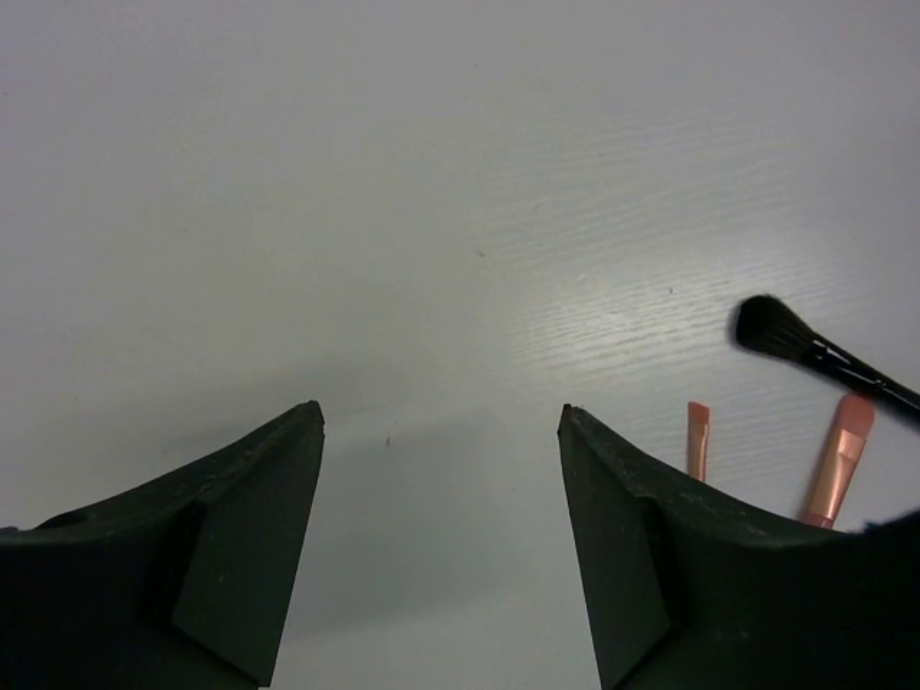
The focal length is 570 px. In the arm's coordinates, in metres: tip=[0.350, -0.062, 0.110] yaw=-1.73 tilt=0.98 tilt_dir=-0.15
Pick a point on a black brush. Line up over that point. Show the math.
Black brush: at (768, 327)
Where the gripper would land: (451, 412)
Gap right in the picture ≈ 0.140 m
Gap up in the picture ≈ 0.037 m
Picture right, in the arm's axes = (cos(yaw), sin(yaw)) = (cos(-1.73), sin(-1.73)) = (-0.159, -0.987)
Picture up, in the arm's axes = (-sin(yaw), cos(yaw)) = (0.987, -0.159)
Move = gap right * picture right + gap up * picture up = 0.140 * (-0.159, -0.987) + 0.037 * (0.987, -0.159) = (0.014, -0.144) m
Goal = tip + move = (0.350, -0.062) + (0.014, -0.144) = (0.364, -0.206) m
Distance to move = sqrt(0.014^2 + (-0.144)^2) = 0.145 m
Lined up before the move (within 0.02 m)? 0.145 >= 0.02, so no
